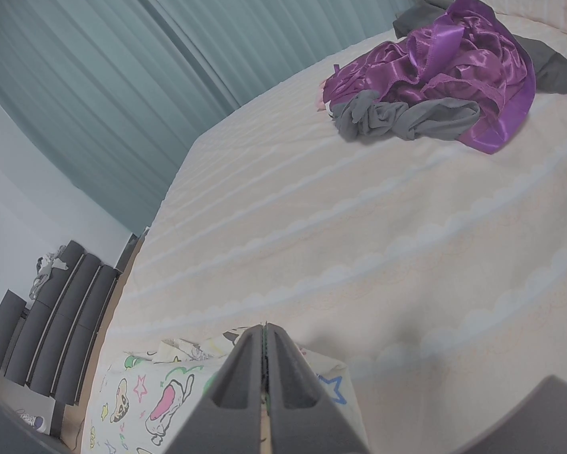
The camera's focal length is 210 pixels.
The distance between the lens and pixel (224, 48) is ninety-eight centimetres.
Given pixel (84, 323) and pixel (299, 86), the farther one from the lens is pixel (84, 323).
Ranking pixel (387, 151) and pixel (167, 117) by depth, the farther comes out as pixel (167, 117).
